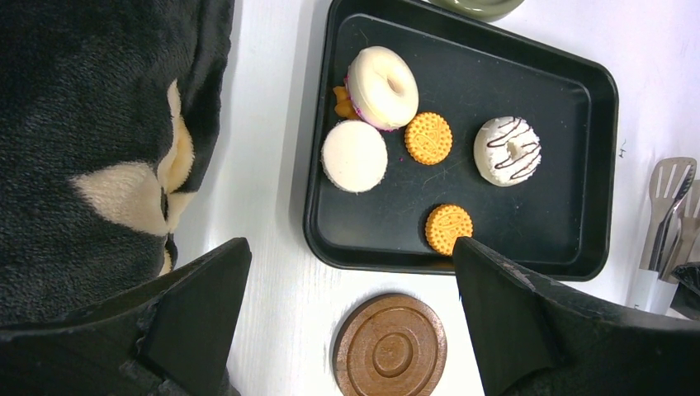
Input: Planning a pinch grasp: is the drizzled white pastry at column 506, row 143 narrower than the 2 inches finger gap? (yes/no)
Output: no
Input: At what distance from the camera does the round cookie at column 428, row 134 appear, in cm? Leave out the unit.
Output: 32.9
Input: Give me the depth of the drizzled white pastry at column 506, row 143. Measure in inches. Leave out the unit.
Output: 13.4
